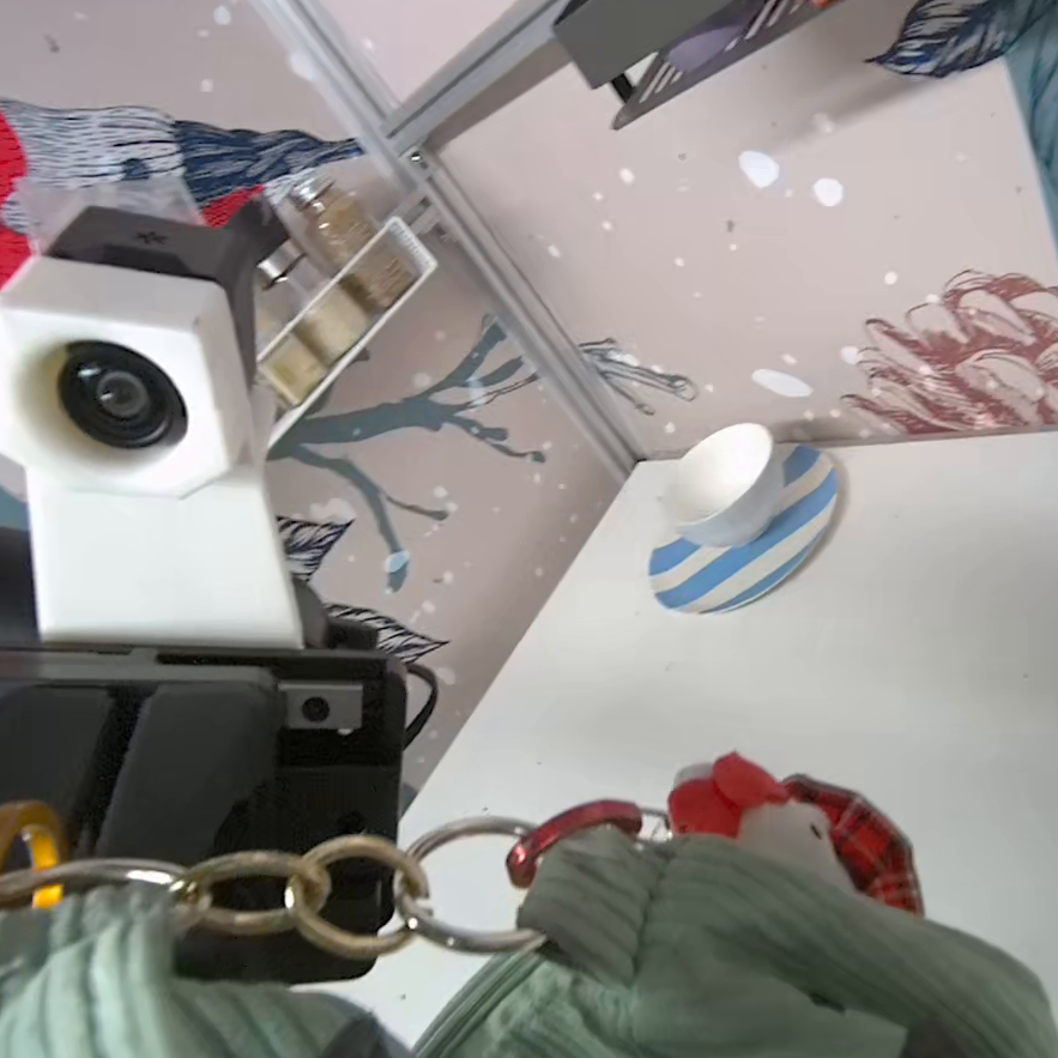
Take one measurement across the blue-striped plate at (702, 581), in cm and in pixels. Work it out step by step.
Real size ≈ 19.1 cm
Opposite edges: (665, 604), (839, 476)
Size in the image = √((839 − 665)² + (604 − 476)²) = 216 px
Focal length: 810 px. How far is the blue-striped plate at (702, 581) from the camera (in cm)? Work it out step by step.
Distance from the camera = focal length × real size ÷ size in the image = 810 × 19.1 ÷ 216 = 71.6 cm
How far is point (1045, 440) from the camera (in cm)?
61.9
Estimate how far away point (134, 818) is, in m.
0.139
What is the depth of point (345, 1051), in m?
0.085
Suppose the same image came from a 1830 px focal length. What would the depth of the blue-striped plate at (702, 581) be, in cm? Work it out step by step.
Distance from the camera = focal length × real size ÷ size in the image = 1830 × 19.1 ÷ 216 = 161.8 cm
